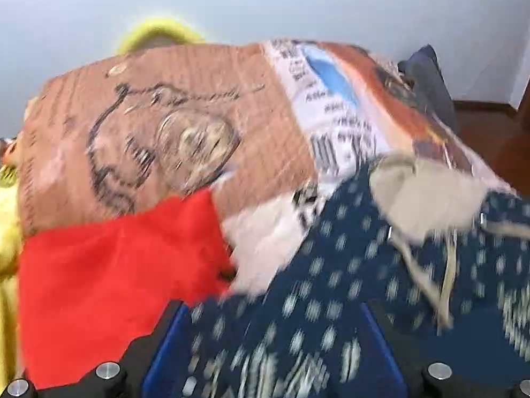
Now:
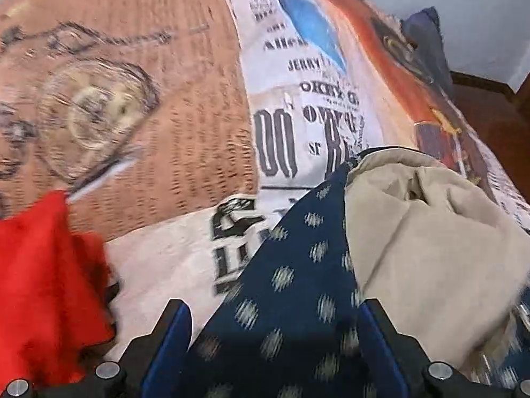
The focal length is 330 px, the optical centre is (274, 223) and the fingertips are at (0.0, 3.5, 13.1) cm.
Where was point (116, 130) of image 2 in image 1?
[212, 158]
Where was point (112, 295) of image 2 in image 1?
[230, 252]
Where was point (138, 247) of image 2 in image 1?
[245, 220]
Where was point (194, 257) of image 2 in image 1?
[284, 221]
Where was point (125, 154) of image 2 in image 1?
[225, 170]
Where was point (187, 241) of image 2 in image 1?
[278, 212]
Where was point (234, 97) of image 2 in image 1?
[293, 131]
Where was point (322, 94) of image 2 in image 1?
[347, 126]
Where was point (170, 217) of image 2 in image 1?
[266, 200]
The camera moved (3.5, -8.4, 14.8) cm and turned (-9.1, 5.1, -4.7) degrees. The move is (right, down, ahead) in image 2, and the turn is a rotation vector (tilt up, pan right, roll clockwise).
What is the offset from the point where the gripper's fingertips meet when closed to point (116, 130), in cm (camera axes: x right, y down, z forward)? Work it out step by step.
Same point in image 1: (212, 158)
Lens distortion: too large to triangulate
Depth ≈ 27.9 cm
Right of the camera ≈ -15.0 cm
Down from the camera ≈ -8.8 cm
From the fingertips = (right, down, depth) - fingertips = (-15.0, -8.8, 27.9) - (0.0, 3.5, 13.1) = (-15.0, -12.3, 14.8) cm
Between the fingers? no
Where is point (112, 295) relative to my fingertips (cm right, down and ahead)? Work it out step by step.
Same point in image 1: (230, 252)
Lens distortion: too large to triangulate
Depth ≈ 21.4 cm
Right of the camera ≈ -11.7 cm
Down from the camera ≈ 5.2 cm
From the fingertips = (right, down, depth) - fingertips = (-11.7, 5.2, 21.4) - (0.0, 3.5, 13.1) = (-11.7, 1.7, 8.3) cm
Between the fingers? no
